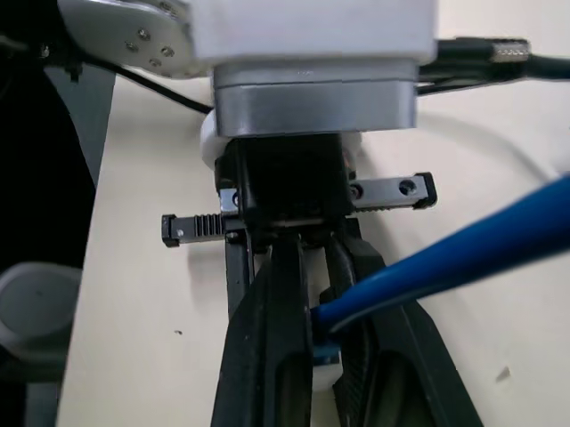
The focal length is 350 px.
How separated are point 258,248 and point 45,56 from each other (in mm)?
159

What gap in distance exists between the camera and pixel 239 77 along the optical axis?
6.3cm

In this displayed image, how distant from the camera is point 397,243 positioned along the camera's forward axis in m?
0.171

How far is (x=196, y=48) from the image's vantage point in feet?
0.191

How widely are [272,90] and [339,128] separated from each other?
0.048ft

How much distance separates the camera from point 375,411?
6.6 centimetres

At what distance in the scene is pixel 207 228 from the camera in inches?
5.22

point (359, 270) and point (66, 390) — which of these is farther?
point (66, 390)

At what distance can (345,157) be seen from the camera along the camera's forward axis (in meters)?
0.121

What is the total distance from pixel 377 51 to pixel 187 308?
127mm

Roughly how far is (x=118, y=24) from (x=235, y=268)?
0.421 feet

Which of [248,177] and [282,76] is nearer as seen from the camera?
[282,76]

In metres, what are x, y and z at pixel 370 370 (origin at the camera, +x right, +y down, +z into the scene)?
(0.016, 0.028, 0.063)

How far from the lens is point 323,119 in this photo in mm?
66

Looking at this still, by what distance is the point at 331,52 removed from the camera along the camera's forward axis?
0.061 metres

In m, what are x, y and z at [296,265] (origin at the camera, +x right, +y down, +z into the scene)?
(0.003, 0.012, 0.078)

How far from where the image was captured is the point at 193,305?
152mm

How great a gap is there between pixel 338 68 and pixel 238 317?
0.050m

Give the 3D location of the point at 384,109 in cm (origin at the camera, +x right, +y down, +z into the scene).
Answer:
(2.0, -2.0, 6.7)

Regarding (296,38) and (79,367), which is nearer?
(296,38)

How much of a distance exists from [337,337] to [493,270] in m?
0.041
